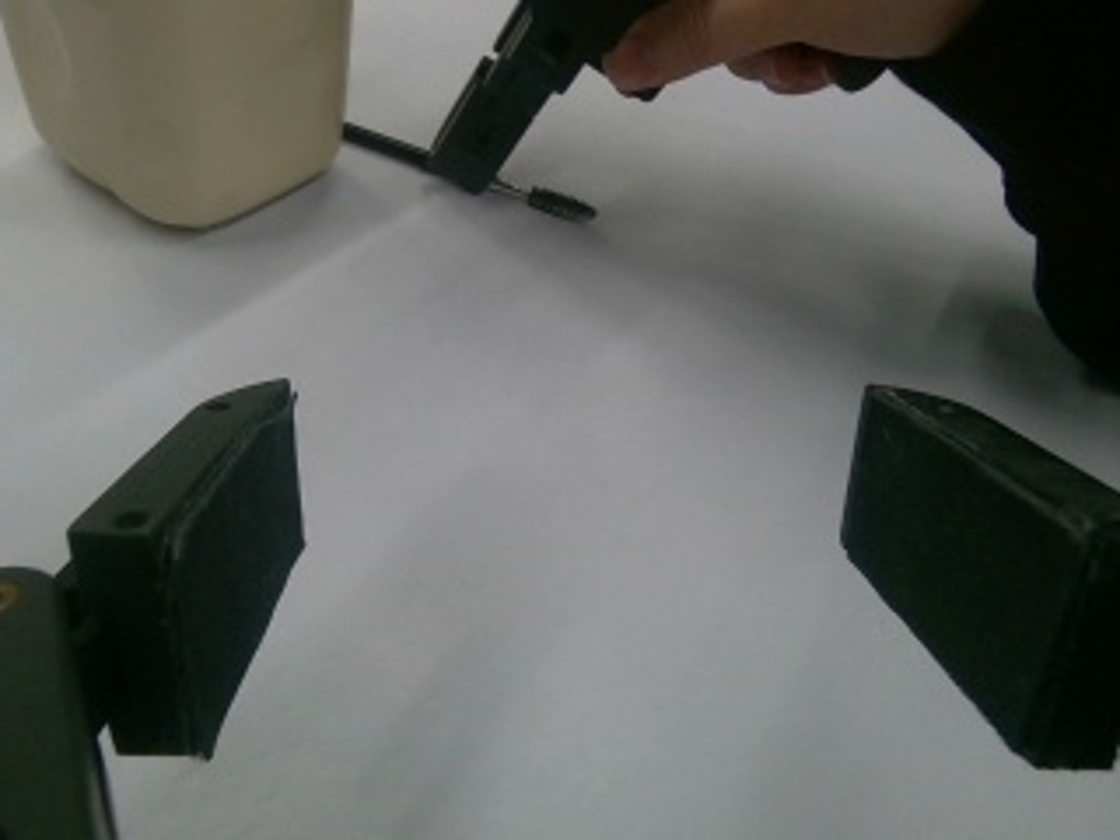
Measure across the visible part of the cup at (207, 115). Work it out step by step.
Real size ≈ 9.6 cm
Opposite edges: (33, 115), (344, 115)
Size in pixels = 344 - 33 = 311 px
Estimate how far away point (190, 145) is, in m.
0.215
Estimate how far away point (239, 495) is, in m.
0.083
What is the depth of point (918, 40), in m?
0.221
